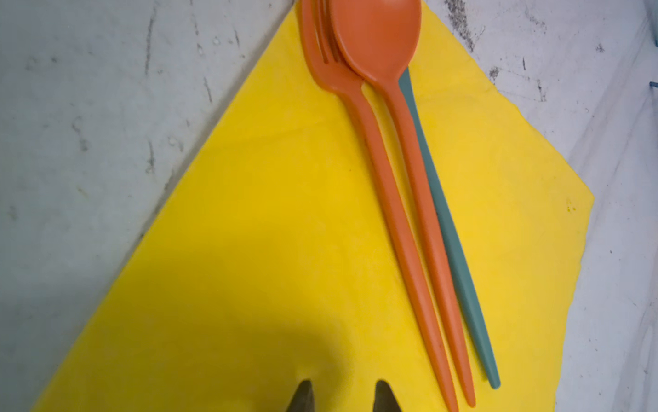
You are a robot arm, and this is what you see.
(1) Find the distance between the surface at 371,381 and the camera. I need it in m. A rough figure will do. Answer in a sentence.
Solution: The distance between the lens and the surface at 371,381 is 0.11 meters.
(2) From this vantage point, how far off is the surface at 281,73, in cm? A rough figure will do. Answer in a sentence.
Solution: The depth of the surface at 281,73 is 11 centimeters.
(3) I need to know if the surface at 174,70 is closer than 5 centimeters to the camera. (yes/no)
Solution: No
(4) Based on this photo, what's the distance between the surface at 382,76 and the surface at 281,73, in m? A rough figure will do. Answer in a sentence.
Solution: The real-world distance between the surface at 382,76 and the surface at 281,73 is approximately 0.04 meters.
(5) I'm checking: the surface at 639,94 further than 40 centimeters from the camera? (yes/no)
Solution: No
